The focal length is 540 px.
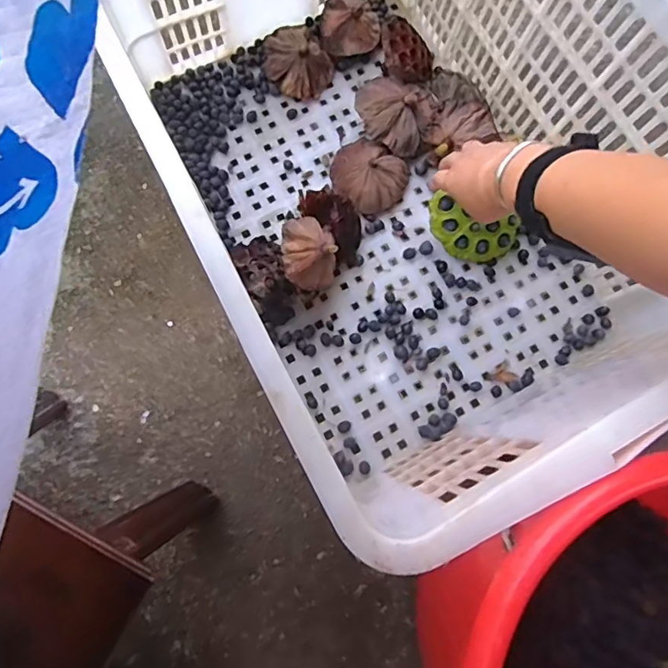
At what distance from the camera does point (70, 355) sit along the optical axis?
0.611 meters

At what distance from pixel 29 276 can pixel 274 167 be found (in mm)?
548

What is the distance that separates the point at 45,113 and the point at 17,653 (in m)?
0.416

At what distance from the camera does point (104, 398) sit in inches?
23.89

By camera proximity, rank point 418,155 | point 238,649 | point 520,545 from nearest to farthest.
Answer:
point 520,545, point 238,649, point 418,155

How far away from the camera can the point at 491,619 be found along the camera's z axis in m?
0.320

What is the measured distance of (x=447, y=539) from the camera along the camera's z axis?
322 mm

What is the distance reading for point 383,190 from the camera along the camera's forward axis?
625 mm

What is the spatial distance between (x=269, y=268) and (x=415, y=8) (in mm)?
429

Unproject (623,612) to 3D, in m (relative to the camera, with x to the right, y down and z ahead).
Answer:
(0.254, 0.241, 0.523)

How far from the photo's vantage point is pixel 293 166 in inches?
25.54

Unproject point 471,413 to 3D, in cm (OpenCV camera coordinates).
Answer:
(15.0, 8.4, 61.6)

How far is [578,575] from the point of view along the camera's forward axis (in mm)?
523

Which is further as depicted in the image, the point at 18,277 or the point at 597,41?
the point at 597,41

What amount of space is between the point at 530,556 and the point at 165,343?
0.440m

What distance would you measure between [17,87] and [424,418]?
1.807ft

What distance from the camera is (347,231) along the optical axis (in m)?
0.616

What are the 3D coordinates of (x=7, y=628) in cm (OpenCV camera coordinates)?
(-22.8, 20.1, 39.4)

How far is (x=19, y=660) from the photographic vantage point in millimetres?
395

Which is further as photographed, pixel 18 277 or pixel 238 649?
pixel 238 649

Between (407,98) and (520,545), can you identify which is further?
(407,98)

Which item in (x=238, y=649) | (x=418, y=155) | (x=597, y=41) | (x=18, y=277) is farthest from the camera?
(x=418, y=155)

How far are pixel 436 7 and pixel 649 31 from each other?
1.025 feet
